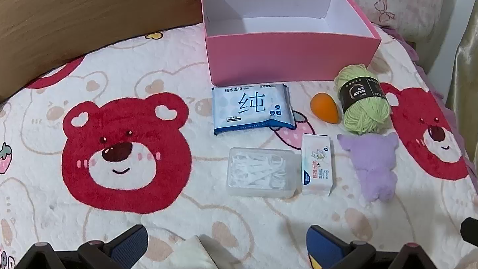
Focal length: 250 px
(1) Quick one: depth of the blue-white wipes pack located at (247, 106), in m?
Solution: approximately 0.363 m
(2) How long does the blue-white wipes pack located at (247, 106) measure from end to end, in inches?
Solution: approximately 4.7 in
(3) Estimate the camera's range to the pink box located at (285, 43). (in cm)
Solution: approximately 29.0 cm
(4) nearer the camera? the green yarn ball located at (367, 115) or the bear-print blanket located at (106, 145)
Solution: the green yarn ball
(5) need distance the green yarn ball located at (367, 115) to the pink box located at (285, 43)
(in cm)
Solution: approximately 14.9 cm
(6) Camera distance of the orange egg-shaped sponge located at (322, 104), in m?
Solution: approximately 0.339 m
